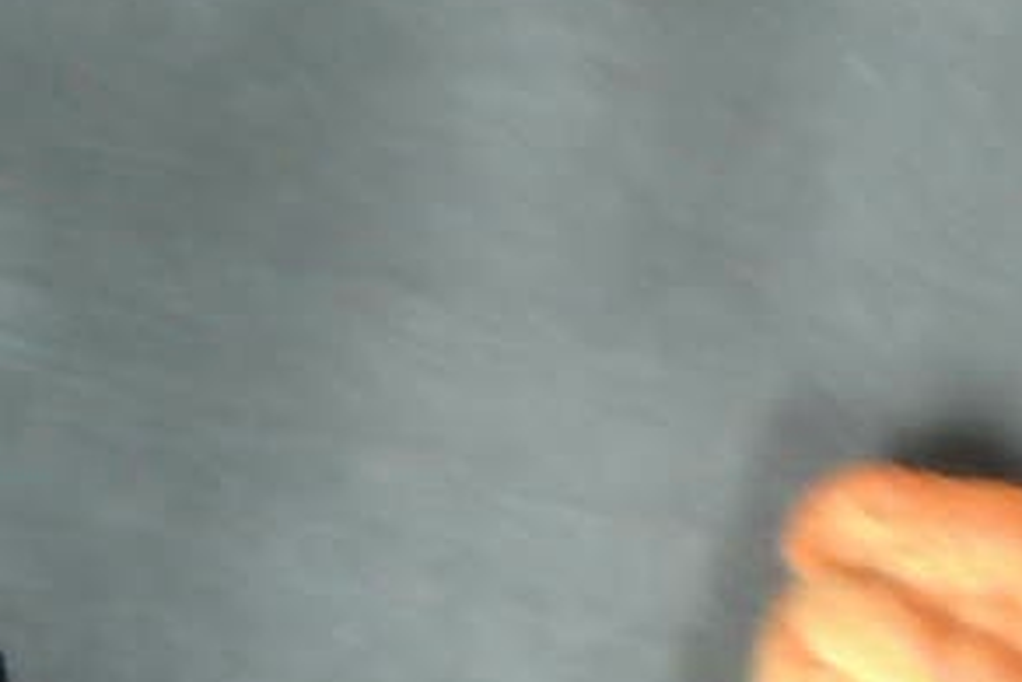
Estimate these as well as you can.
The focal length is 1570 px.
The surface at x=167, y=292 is 0.000 meters above the countertop.
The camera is 0.309 meters above the countertop.
